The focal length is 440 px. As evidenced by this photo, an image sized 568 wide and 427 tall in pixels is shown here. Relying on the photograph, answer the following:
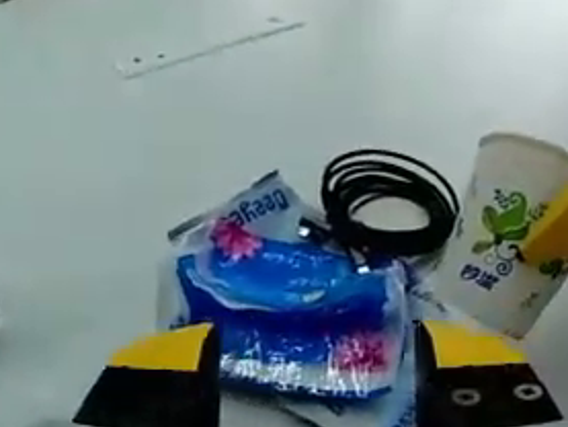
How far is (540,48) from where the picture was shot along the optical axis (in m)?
0.599

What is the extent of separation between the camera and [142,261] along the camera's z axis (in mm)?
309

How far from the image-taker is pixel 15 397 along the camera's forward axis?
0.225 metres

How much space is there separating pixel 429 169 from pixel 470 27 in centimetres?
44.4

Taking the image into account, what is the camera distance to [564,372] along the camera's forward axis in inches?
9.23

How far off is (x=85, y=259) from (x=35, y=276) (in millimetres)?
44

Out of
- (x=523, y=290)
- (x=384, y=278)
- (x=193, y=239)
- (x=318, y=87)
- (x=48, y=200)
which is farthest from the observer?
(x=318, y=87)

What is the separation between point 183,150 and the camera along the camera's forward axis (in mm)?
399

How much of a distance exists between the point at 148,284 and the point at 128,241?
46 millimetres

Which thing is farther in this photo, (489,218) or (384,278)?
(384,278)

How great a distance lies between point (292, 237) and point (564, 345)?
0.705 feet

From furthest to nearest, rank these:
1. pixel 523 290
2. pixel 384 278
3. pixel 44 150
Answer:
pixel 44 150 → pixel 384 278 → pixel 523 290

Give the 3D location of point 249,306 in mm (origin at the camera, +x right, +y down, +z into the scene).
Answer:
(-20, 53, 243)

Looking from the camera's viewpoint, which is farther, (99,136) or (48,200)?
(99,136)

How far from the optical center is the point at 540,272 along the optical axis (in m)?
0.156

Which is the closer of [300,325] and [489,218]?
[489,218]

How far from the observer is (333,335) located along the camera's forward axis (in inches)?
9.50

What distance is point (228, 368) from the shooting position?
22.9 centimetres

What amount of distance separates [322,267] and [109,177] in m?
0.212

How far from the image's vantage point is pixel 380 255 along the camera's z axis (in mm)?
292

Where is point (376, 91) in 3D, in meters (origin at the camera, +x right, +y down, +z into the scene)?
(0.107, -0.140, 0.479)

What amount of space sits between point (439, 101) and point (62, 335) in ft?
1.460

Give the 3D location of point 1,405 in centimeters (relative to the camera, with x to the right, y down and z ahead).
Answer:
(-18.4, 13.4, 21.9)
